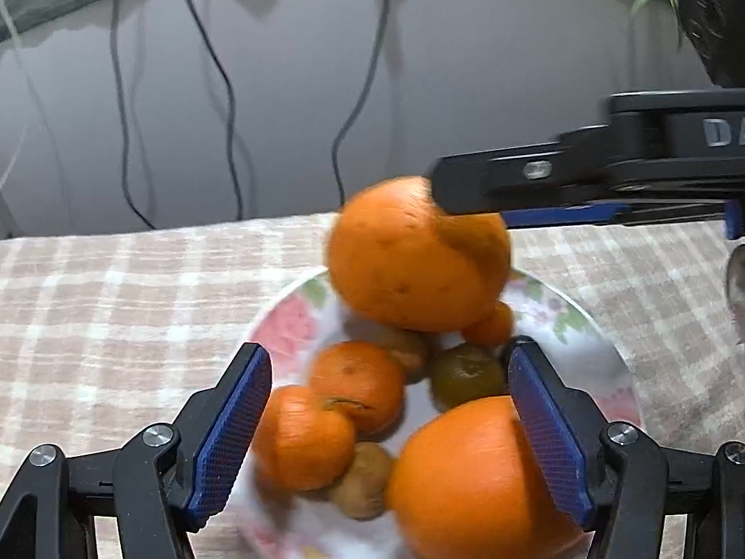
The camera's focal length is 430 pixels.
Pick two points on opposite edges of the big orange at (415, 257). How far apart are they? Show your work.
Physical span ≈ 6.6 cm
Endpoints: (337, 219), (497, 298)
Span in pixels = sqrt((497 - 337)^2 + (298 - 219)^2) = 178 px
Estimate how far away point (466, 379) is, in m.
0.16
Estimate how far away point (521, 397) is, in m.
0.10
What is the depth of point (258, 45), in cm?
34.6
